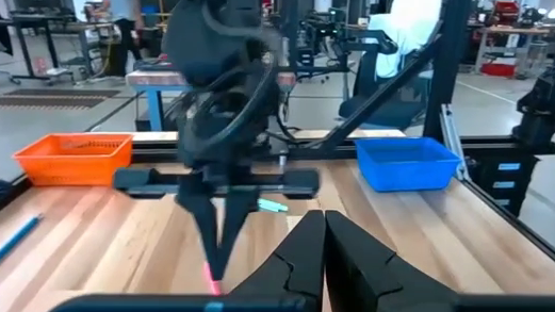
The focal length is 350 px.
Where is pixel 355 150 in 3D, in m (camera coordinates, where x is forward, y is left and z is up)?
(0.685, -0.156, 0.010)

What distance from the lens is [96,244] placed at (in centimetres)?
43.7

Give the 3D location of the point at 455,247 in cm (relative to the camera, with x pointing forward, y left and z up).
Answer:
(42.3, -22.7, -11.7)

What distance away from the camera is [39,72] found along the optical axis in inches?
200.58

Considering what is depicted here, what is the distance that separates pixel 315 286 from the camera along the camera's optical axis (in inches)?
2.35

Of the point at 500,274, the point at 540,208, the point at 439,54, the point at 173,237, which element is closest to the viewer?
the point at 500,274

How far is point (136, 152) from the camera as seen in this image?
677mm

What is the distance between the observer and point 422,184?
55.8 centimetres

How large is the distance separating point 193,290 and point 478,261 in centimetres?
33.3

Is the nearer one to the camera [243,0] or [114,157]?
[243,0]

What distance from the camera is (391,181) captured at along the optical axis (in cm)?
55.1

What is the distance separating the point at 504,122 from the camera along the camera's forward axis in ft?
10.658

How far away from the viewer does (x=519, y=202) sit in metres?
0.732

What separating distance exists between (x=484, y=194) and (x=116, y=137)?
25.83 inches

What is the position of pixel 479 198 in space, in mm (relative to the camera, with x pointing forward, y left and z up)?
(536, -328, -69)

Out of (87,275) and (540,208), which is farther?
(540,208)

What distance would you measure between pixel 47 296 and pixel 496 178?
0.794 meters

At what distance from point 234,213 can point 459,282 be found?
26.3cm

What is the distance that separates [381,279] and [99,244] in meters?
0.454

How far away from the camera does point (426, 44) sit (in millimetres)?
632

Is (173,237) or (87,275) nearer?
(87,275)

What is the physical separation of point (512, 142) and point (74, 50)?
5.735 meters

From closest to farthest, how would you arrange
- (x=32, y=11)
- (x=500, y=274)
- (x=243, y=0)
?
(x=243, y=0) < (x=500, y=274) < (x=32, y=11)
